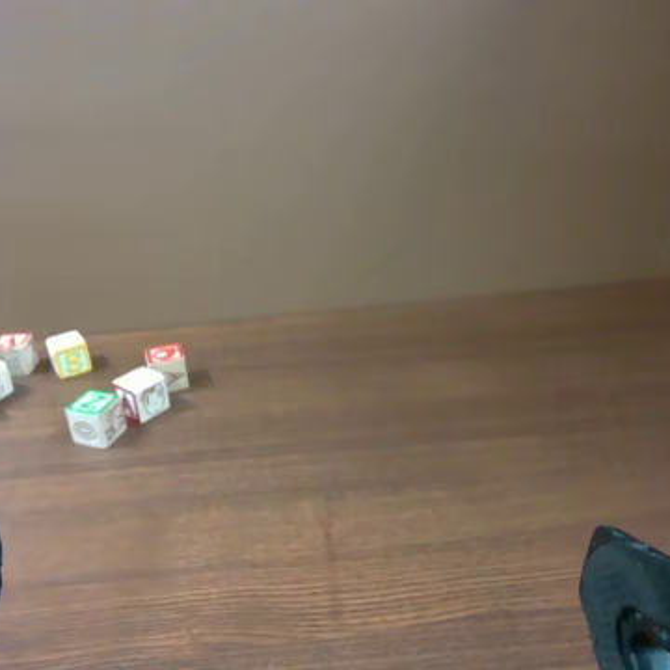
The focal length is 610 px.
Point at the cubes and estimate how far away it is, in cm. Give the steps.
Position in the image: (95, 414)
Edges: (89, 390), (103, 446)
Size in pixels = sqrt((103 - 89)^2 + (446 - 390)^2) = 58 px
Physical size: about 4.3 cm
Distance = focal length * physical size / size in pixels = 610 * 4.3 / 58 = 45.2 cm
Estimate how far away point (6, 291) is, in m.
0.595
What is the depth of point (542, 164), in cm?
59.6
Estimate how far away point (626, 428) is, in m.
0.422
